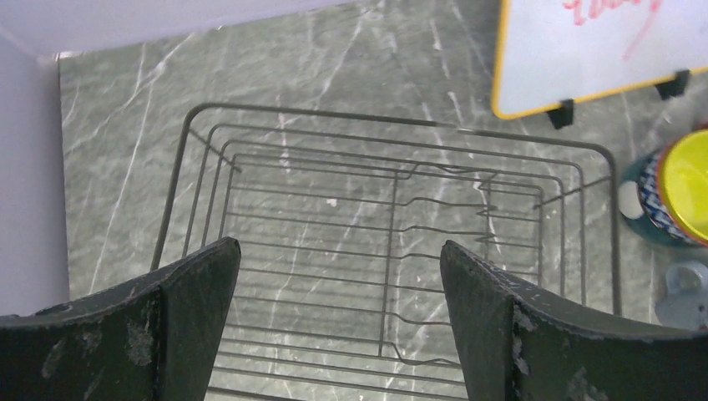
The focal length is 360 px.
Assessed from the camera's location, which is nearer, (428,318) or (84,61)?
(428,318)

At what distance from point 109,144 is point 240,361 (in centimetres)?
31.6

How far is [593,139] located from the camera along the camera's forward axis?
0.45 metres

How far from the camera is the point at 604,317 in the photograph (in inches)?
2.89

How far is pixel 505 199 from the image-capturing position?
1.428ft

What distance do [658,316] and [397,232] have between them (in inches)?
12.09

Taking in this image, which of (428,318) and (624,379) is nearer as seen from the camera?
(624,379)

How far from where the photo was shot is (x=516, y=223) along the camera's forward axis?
1.409ft

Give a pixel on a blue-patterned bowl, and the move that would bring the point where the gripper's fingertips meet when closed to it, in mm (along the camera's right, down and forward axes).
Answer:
(647, 200), offset (307, -19, 215)

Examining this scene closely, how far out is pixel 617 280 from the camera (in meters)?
0.31

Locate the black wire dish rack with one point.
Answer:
(392, 242)

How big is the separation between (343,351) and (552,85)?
0.39m

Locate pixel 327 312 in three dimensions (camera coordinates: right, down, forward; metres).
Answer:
(-0.029, 0.125, 0.411)

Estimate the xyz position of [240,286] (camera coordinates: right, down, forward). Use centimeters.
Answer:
(-13.0, 9.7, 41.8)

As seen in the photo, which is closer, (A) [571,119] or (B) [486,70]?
(A) [571,119]

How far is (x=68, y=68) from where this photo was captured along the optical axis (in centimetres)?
47.8

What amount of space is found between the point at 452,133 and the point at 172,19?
1.294ft

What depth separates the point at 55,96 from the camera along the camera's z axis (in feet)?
1.58

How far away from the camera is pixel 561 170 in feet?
1.45
